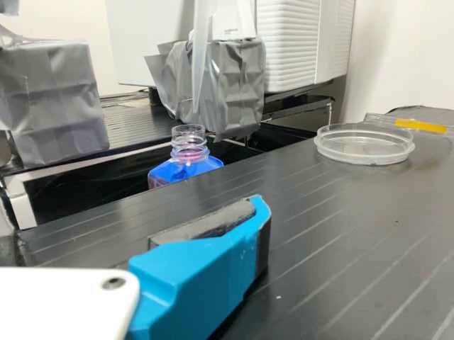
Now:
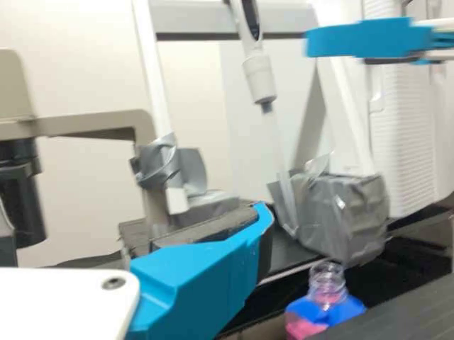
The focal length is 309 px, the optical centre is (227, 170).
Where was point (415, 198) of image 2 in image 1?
[294, 75]
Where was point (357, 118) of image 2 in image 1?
out of view
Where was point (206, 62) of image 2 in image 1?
out of view
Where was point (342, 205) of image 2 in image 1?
[217, 70]
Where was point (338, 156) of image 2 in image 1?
[219, 18]
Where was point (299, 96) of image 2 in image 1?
out of view
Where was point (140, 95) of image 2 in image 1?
out of view
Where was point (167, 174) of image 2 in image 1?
out of view
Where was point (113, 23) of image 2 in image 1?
out of view
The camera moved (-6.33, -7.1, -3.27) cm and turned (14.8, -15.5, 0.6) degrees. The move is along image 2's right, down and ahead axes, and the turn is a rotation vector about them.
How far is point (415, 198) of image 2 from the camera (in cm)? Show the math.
Match in image 1: (294, 75)
Lens distortion: small
Without the rotation = (294, 75) rotated by (-14.8, 15.5, -0.6) degrees = (383, 152)
Disparity in y = 152 - 198 = -46 px
Pixels from centre = 152 - 170 = -18 px
Depth = (focal length * move down - pixels from centre * move ahead) / disparity = (309 * (-7.1) - (-18) * (-3.27)) / (-46) = (-2193.9 - 58.86) / (-46) = -2252.76 / (-46) = 49.0 cm
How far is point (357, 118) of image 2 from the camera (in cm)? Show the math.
Match in image 1: out of view, so can't triangulate
Estimated depth: about 45.2 cm
